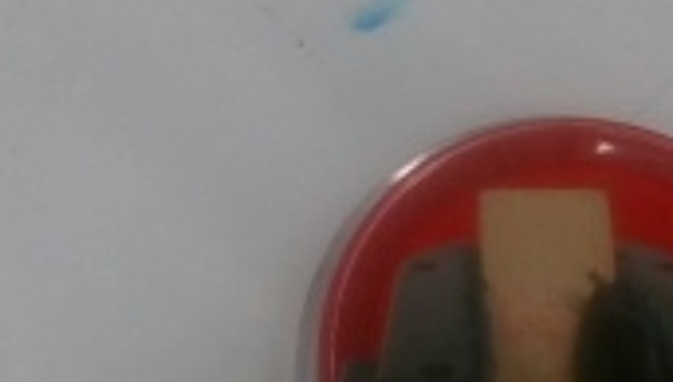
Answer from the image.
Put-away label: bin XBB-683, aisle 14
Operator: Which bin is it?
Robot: XBB-683
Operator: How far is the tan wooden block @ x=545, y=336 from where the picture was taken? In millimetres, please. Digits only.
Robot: 95
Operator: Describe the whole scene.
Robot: A round, shiny red dish sits on a plain, pale grey surface and is partly cut off at the lower right. A tan block is seen against it between dark gripper fingers. There is a small blue smudge on the surface near the top.
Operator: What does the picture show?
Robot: A tan rectangular block between two dark gripper fingers over a round red dish on a pale surface.
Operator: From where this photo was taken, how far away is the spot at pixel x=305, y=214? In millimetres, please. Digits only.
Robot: 140
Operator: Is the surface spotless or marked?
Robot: It is marked, with a blue smudge near the top.
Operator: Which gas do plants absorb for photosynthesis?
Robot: Carbon dioxide
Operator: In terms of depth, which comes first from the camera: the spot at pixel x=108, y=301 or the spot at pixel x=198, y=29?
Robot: spot at pixel x=108, y=301
